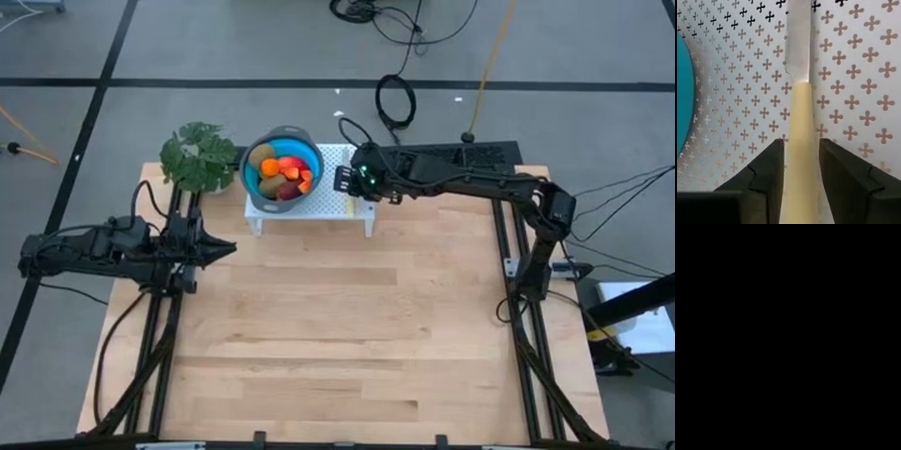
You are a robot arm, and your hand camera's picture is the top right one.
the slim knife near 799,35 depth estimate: 12.8 cm.
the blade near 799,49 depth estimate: 12.7 cm.
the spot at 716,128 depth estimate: 16.4 cm.
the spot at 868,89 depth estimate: 11.1 cm.
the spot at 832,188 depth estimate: 8.6 cm.
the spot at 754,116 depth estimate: 14.7 cm.
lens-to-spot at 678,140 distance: 15.8 cm.
